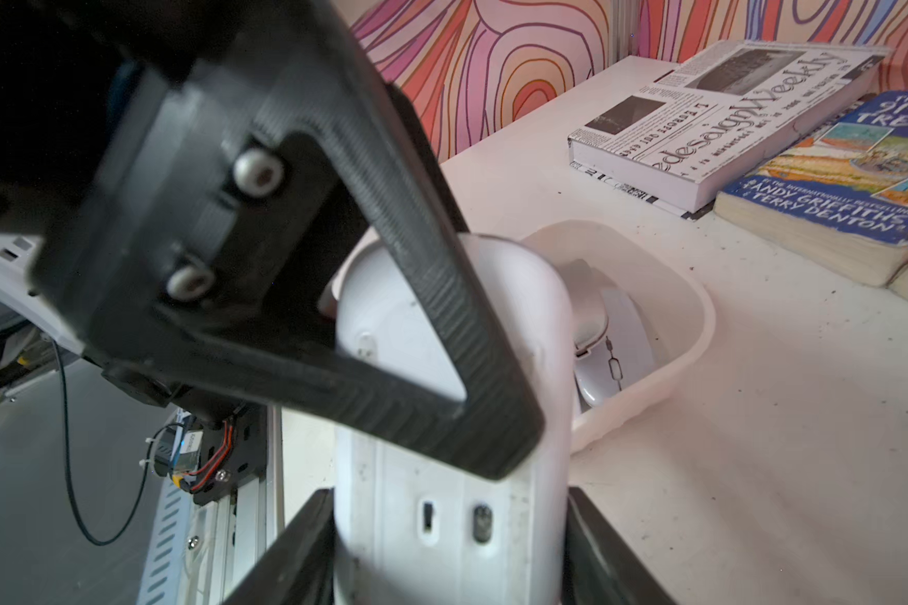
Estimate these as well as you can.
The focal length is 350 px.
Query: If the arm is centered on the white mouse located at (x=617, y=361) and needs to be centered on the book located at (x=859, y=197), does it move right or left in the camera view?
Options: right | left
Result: right
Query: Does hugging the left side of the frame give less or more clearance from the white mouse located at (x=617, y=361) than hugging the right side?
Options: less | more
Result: more
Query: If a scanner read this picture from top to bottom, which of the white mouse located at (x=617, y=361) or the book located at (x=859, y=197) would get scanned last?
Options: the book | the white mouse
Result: the white mouse
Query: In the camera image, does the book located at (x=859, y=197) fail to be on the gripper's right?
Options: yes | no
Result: no
